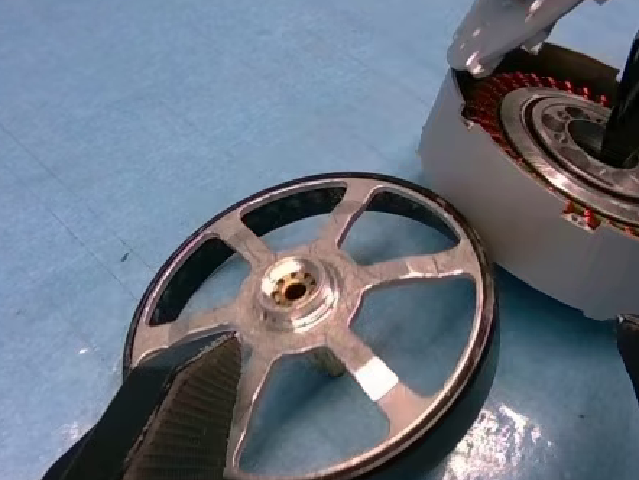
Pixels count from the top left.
In the depth comparison of the point at (139, 174) and the spoked rotor seen at (317, 336), the closer one is the spoked rotor seen at (317, 336).
The estimated depth of the point at (80, 265) from the camera is 0.16 m.
The real-world distance between the point at (139, 174) and the point at (492, 181) is approximately 0.11 m.
Comparing the point at (437, 126) with the point at (626, 275), the nearer to the camera is the point at (626, 275).
The z-distance from the camera to the point at (538, 343) is 0.14 m.
Comparing the point at (362, 77) and the point at (492, 181), the smaller distance from the camera belongs to the point at (492, 181).
Taking depth into account, the spoked rotor seen at (317, 336) and the point at (437, 126) are 0.07 m apart.
